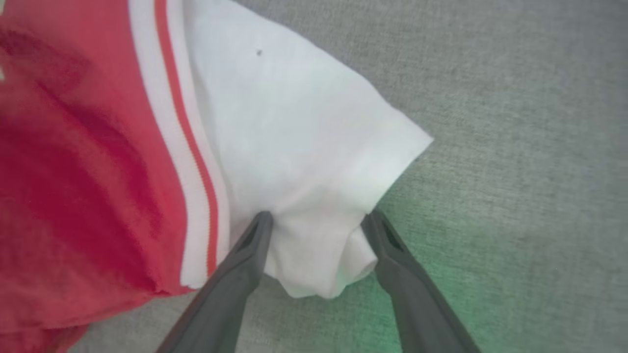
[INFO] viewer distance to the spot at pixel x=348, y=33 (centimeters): 11.7
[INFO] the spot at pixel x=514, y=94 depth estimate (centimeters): 10.4
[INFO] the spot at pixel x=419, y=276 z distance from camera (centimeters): 7.1
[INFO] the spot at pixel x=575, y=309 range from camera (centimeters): 9.2
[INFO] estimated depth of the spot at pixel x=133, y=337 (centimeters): 12.2
